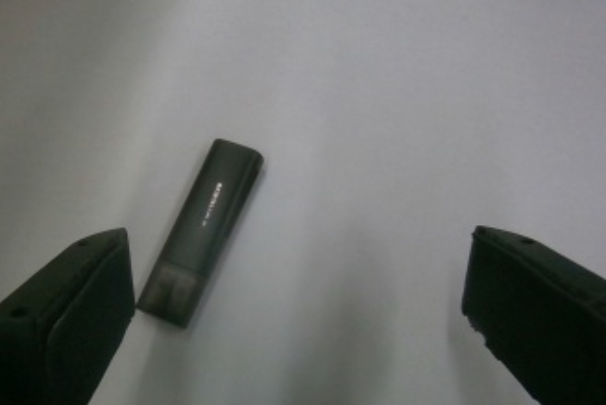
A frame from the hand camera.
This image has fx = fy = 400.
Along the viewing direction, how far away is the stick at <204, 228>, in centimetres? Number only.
12.6
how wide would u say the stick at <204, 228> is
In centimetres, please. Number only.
1.7
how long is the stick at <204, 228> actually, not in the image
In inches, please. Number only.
2.4
